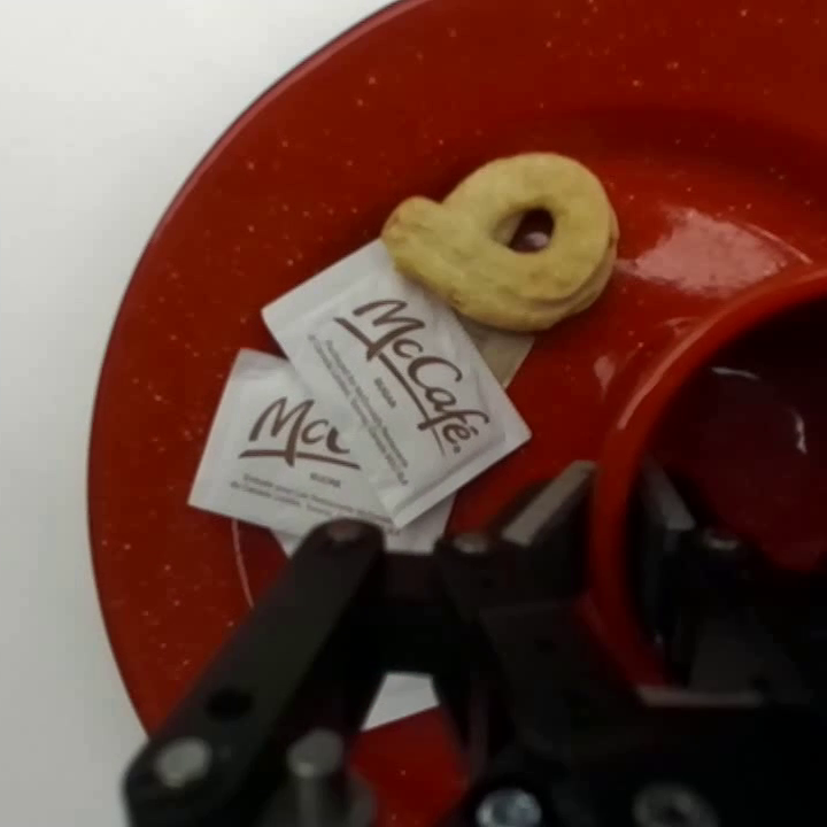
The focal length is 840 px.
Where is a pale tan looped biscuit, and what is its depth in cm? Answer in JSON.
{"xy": [511, 288], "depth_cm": 20.0}
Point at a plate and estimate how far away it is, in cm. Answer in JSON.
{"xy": [796, 130], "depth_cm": 19.8}
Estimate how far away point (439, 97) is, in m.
0.200
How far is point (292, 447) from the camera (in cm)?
21.3
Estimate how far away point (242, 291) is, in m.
0.209
